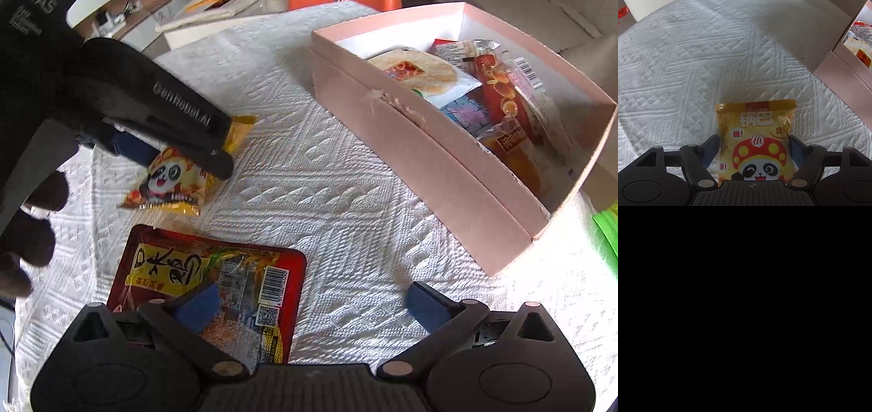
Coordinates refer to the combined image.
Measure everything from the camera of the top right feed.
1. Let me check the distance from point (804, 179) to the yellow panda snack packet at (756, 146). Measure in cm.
Close to 5.9 cm.
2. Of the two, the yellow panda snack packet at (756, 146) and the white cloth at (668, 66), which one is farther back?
The white cloth, it's more distant.
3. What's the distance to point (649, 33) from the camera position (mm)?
206 mm, roughly.
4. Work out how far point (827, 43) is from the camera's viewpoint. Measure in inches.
8.2 in.
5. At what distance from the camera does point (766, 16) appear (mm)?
Around 218 mm.
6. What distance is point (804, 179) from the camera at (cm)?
The camera is 6.3 cm from point (804, 179).
